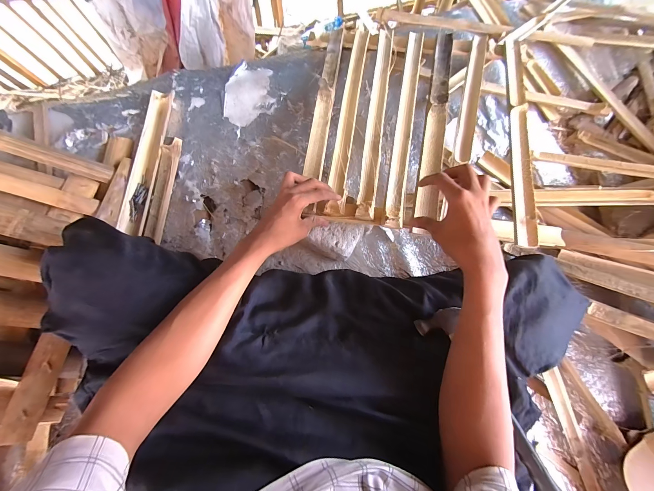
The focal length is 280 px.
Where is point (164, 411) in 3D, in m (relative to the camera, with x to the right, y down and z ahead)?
(-0.205, 0.210, 0.348)

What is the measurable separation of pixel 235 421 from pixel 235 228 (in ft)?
1.19

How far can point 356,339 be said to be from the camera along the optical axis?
1.382 feet

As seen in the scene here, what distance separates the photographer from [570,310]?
0.42 metres

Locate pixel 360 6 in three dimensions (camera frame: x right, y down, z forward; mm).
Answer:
(151, -1088, 1258)

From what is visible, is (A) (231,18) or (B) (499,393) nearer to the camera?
(B) (499,393)

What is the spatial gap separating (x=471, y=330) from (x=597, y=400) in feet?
1.27

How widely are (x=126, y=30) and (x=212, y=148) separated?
84.2 centimetres

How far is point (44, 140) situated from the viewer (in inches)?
24.08

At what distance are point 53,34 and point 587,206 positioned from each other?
1.97 metres

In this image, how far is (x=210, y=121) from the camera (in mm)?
650

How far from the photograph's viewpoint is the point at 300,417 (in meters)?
0.39

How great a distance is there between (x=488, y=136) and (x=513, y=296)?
400 mm

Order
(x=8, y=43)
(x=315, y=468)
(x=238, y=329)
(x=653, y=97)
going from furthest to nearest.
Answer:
(x=8, y=43), (x=653, y=97), (x=238, y=329), (x=315, y=468)

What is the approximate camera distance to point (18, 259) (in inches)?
18.80

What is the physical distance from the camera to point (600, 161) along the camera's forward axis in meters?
0.56

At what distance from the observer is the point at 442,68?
61.2cm

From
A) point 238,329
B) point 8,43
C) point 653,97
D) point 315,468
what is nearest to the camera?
point 315,468

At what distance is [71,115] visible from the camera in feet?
2.10

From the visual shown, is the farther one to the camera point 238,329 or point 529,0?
point 529,0

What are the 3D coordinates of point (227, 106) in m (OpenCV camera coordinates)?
(-0.236, -0.330, 0.658)

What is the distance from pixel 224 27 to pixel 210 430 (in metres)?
1.35

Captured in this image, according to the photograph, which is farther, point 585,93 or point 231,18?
point 231,18
